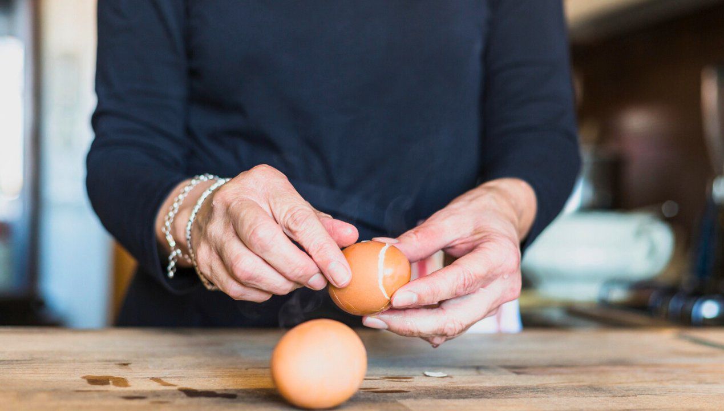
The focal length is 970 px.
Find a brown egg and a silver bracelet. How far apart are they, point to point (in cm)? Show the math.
Brown egg: at (371, 277), depth ≈ 59.6 cm
Silver bracelet: at (189, 230), depth ≈ 61.5 cm
Gap across the image ≈ 11.9 cm
Depth gap = 61.5 - 59.6 = 1.9 cm
Distance = √(gap across the image² + depth gap²) = √(11.9² + 1.9²) = 12.1 cm
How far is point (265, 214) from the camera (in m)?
0.557
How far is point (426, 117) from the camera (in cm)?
77.3
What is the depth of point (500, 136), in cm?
81.1
